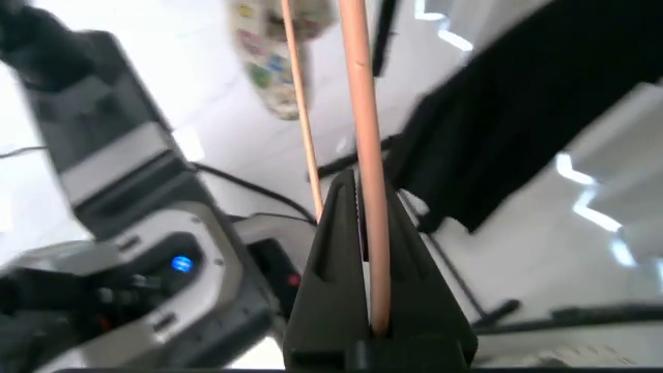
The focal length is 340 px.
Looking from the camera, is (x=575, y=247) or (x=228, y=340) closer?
(x=228, y=340)

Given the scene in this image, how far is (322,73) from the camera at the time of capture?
4.860 feet

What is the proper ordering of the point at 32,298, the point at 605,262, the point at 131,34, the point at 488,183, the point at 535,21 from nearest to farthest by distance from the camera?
the point at 32,298
the point at 535,21
the point at 488,183
the point at 605,262
the point at 131,34

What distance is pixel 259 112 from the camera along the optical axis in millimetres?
1402

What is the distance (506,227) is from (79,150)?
50.39 inches

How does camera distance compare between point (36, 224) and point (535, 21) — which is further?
point (36, 224)

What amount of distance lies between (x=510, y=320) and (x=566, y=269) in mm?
290

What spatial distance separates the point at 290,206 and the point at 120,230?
814 millimetres

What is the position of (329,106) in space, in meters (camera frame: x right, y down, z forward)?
(0.005, -0.343, 1.409)

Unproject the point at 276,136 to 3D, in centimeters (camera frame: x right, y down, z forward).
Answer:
(-21.3, -20.9, 135.8)

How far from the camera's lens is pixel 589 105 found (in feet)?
1.58

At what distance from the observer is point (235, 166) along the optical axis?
132.4 cm

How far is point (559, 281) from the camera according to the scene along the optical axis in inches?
45.78

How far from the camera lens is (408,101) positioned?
1.41 metres

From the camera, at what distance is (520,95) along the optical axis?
0.50 meters

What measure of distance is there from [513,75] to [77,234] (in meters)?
1.39

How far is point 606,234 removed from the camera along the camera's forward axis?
1186 mm

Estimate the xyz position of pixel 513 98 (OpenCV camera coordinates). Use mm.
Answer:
(280, -135, 505)

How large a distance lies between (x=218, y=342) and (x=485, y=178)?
53.8cm

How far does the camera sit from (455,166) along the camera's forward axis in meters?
0.65

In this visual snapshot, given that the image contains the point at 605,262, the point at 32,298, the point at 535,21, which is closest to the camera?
the point at 32,298

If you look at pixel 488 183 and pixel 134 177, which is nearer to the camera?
pixel 134 177

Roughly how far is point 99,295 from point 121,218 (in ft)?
0.38
